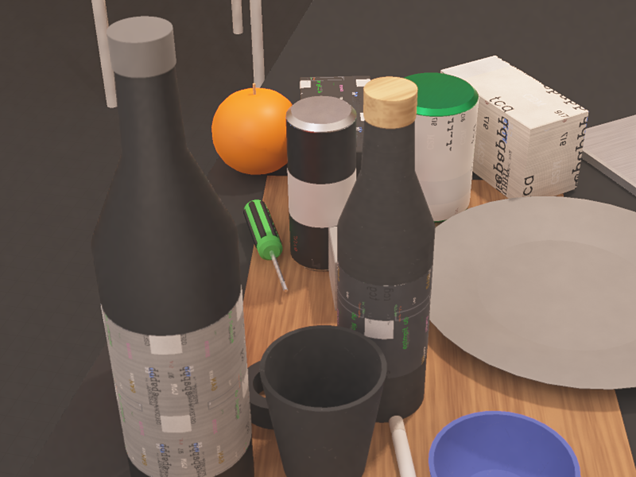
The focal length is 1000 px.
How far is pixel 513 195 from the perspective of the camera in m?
0.88

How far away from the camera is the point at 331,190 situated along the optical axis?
0.76 meters

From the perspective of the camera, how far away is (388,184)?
0.58 meters

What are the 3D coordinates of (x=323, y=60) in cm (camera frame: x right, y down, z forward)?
(0.7, -20.1, 113.8)

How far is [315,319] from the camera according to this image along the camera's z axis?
0.76 m

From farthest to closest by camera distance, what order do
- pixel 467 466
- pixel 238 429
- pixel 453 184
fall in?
pixel 453 184, pixel 467 466, pixel 238 429

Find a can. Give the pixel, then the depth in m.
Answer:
(318,174), 0.750 m

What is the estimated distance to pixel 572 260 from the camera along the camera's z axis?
0.81 metres

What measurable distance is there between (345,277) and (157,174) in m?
0.17

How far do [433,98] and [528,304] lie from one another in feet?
0.60

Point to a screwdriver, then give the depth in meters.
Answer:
[264, 234], 0.813 meters

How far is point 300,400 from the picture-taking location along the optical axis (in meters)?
0.64

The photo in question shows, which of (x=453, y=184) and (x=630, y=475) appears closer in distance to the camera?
(x=630, y=475)

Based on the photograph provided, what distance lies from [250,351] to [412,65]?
0.51 meters

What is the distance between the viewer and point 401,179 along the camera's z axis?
22.77 inches

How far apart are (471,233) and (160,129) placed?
0.41m

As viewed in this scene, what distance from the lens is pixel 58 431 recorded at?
67.0 centimetres

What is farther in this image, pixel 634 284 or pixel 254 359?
pixel 634 284

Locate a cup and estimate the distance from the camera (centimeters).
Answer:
[323, 382], 64.0 centimeters

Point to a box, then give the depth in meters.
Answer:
[523, 131], 0.844 meters

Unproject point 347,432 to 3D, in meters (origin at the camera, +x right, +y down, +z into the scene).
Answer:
(0.017, 0.112, 0.580)
